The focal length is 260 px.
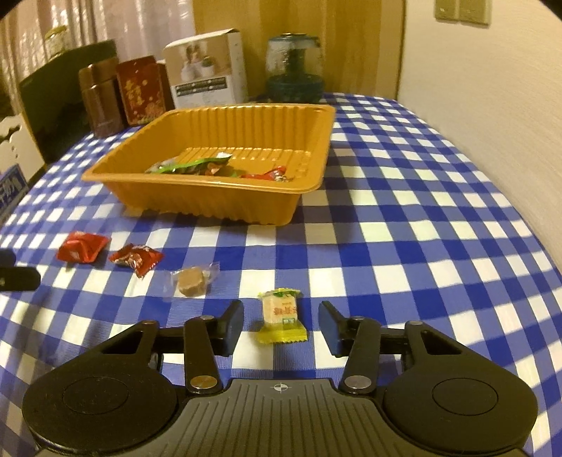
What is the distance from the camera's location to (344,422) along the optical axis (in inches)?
1.74

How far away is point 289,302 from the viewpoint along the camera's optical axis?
18.2 centimetres

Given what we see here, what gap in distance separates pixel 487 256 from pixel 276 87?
487 millimetres

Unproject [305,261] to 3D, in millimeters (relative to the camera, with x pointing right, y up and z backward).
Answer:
(21, -15, -224)

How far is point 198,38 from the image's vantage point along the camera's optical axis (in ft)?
1.202

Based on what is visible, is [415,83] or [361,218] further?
[415,83]

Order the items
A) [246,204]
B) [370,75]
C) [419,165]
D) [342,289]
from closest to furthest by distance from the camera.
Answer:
1. [342,289]
2. [246,204]
3. [419,165]
4. [370,75]

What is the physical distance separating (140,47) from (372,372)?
1707 mm

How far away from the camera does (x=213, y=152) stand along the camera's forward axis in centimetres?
38.3

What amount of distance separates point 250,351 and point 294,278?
0.070m

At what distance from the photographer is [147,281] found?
0.214 m

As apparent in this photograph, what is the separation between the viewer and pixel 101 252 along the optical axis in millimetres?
242

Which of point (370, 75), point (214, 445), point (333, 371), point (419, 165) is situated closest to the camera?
point (214, 445)

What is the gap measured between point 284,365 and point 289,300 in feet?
0.151

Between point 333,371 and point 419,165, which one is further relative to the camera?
point 419,165

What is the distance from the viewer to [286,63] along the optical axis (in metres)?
0.434

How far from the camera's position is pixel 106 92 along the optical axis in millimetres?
437

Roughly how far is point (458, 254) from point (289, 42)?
47.2 cm

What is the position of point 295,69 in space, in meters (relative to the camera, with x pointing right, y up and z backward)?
(0.031, 0.350, -0.444)

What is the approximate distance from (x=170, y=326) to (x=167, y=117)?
33.9cm

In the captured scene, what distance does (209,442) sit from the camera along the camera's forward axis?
38mm

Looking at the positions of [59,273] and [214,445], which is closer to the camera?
[214,445]

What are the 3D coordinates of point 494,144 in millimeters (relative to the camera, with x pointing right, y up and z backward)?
(338, 157, -291)
